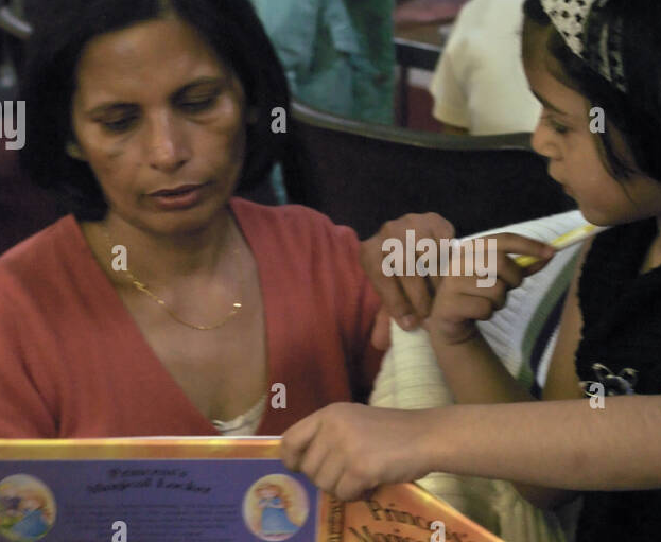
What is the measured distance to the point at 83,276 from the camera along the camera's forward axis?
1250 mm

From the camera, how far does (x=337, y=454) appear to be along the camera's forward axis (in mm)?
937

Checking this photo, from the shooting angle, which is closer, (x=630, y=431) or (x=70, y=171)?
(x=630, y=431)

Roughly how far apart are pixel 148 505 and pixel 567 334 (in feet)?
1.56

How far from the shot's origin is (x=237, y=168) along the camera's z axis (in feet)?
4.23

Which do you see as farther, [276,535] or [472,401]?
[472,401]

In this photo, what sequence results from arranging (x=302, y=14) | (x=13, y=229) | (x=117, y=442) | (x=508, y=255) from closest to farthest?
1. (x=117, y=442)
2. (x=508, y=255)
3. (x=302, y=14)
4. (x=13, y=229)

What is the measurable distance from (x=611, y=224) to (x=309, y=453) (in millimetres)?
376

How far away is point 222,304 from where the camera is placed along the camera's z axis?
132 cm

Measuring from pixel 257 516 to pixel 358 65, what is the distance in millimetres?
1481

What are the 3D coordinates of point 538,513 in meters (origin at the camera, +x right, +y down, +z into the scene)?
(0.17, 0.20, 1.19)

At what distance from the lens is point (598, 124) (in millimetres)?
1125

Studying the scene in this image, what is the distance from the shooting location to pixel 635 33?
1092mm

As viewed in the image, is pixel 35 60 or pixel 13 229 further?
pixel 13 229

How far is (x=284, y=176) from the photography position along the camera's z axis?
1945mm

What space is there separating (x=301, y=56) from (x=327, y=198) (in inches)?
17.1

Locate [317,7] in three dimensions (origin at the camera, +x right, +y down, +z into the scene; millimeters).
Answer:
(-18, -391, 2239)

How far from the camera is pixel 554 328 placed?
1.34 metres

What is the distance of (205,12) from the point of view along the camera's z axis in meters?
1.25

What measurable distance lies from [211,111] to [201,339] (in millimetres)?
196

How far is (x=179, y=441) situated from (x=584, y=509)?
473 mm

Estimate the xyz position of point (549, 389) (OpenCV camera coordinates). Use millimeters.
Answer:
(195, 106, 1325)

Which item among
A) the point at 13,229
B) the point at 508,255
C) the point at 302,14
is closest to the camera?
the point at 508,255
